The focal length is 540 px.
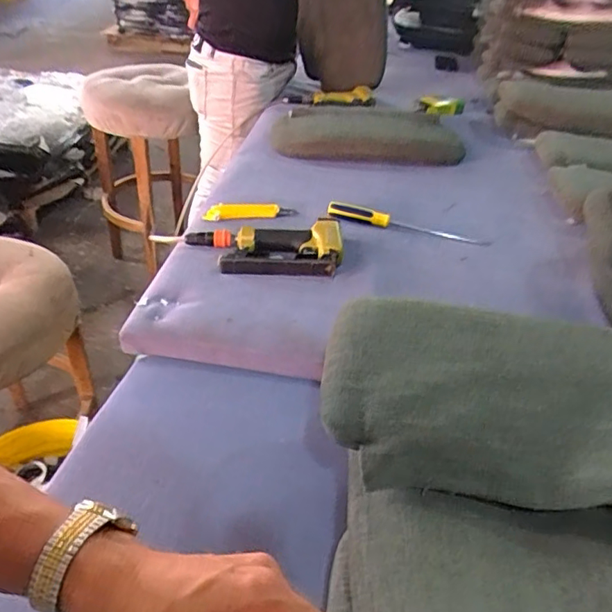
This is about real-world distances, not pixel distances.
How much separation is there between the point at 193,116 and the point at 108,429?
4.386ft

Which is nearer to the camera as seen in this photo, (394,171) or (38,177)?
(394,171)

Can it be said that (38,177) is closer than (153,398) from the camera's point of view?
No

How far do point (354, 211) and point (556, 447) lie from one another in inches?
25.02

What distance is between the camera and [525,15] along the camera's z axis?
1.318 meters

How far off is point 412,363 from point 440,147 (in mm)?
848

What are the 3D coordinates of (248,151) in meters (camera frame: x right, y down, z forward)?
(-0.136, -0.368, 1.295)

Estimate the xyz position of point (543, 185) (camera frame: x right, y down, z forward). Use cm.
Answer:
(49.7, -25.2, 113.7)

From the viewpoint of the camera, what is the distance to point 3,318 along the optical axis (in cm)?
105.3

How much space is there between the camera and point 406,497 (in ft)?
1.477

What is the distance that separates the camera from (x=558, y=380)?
503mm

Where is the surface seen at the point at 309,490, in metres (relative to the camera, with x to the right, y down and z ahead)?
(0.004, 0.202, 0.594)

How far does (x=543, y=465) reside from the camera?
1.452 ft

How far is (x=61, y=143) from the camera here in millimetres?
2609

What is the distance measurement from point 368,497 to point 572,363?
23.8cm

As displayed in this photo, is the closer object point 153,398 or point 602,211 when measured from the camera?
point 153,398

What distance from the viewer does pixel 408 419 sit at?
458 millimetres

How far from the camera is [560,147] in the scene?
1.221 meters

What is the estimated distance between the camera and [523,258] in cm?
93.8

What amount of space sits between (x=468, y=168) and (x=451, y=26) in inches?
45.06

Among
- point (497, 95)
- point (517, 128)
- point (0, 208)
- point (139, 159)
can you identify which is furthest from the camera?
point (0, 208)

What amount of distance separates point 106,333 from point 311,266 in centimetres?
125.4

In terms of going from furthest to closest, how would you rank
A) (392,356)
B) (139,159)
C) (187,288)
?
(139,159)
(187,288)
(392,356)
